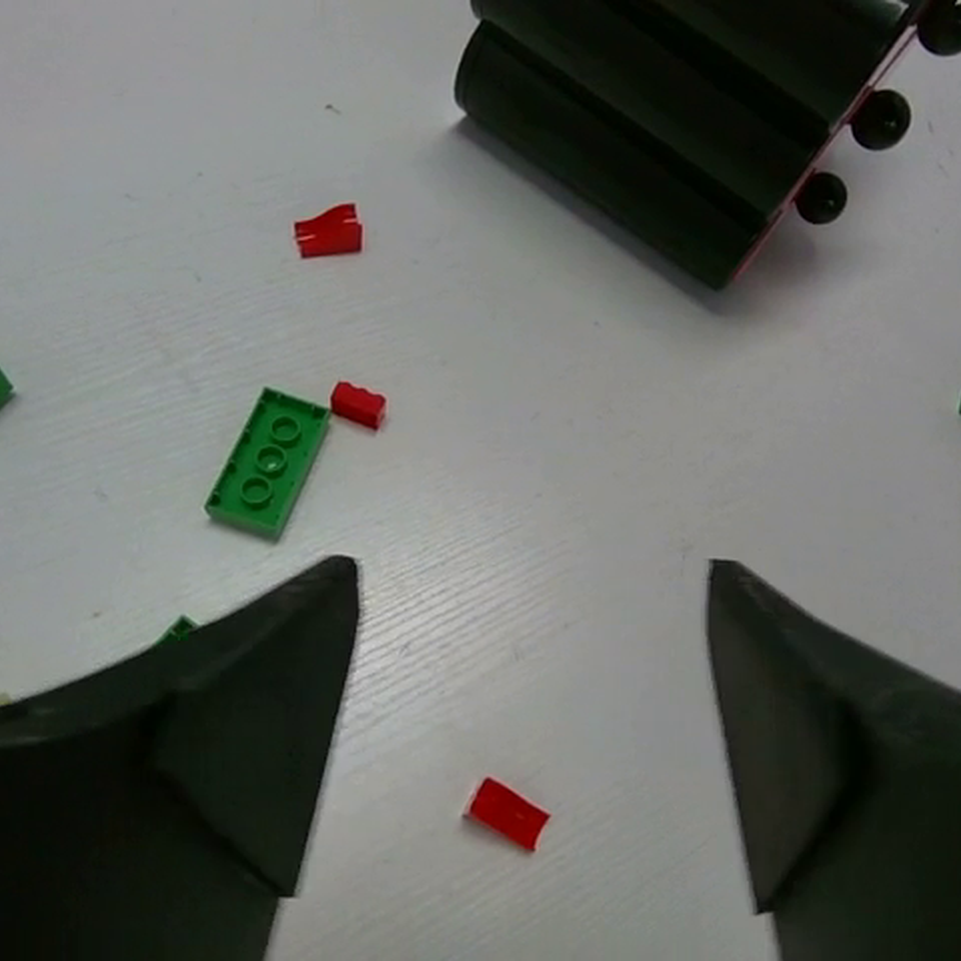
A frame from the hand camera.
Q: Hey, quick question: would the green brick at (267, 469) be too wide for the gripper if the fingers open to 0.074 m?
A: No
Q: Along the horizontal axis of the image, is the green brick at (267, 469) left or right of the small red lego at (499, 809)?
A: left
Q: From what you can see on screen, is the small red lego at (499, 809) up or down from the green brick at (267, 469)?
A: down
